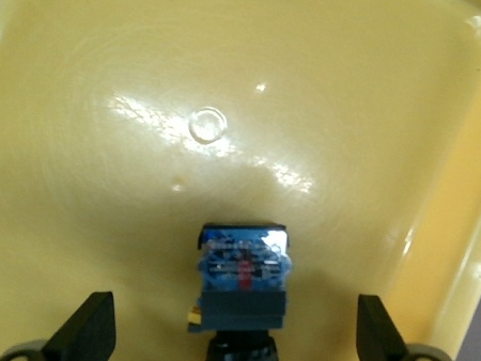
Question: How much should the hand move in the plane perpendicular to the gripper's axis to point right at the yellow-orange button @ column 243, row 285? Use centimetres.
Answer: right: 0.2 cm; up: 0.9 cm

